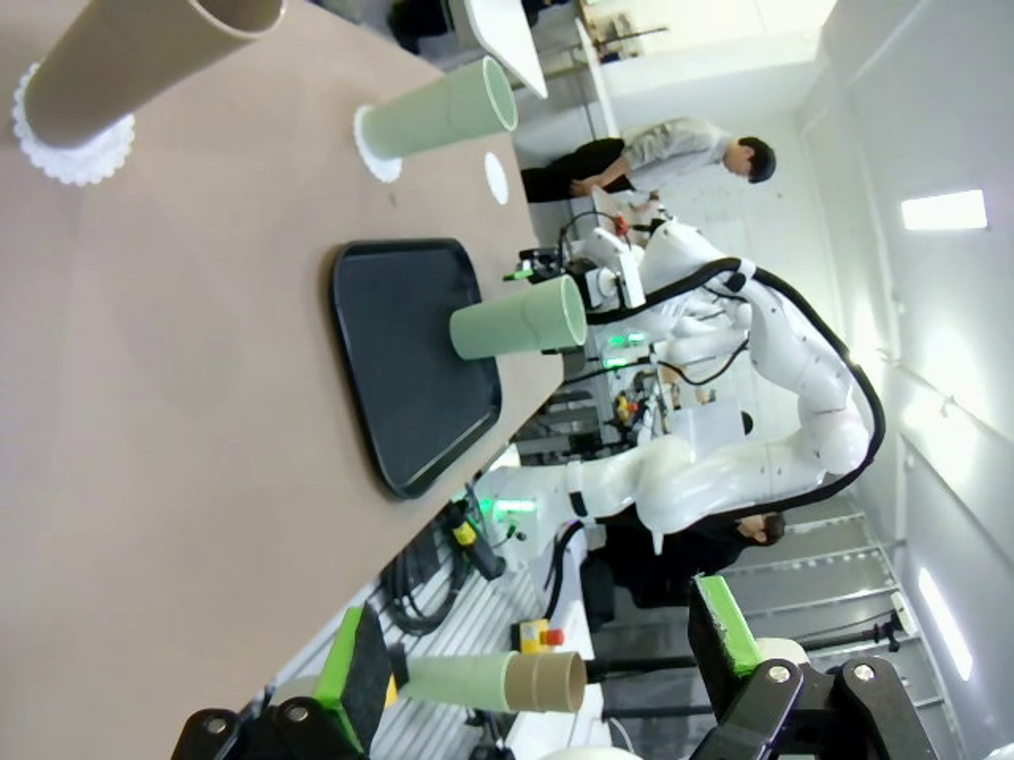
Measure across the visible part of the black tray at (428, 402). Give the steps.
True size ≈ 26.2 cm
Edges: (391, 240), (444, 469)
Apparent size = √((444 - 391)² + (469 - 240)²) = 235 px
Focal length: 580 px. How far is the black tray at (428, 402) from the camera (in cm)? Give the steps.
Depth = focal length · true size / apparent size = 580 · 26.2 / 235 = 64.7 cm
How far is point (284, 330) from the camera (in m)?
0.445
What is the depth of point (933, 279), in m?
2.681
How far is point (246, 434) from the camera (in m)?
0.391
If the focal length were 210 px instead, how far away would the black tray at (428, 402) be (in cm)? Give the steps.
Depth = focal length · true size / apparent size = 210 · 26.2 / 235 = 23.4 cm
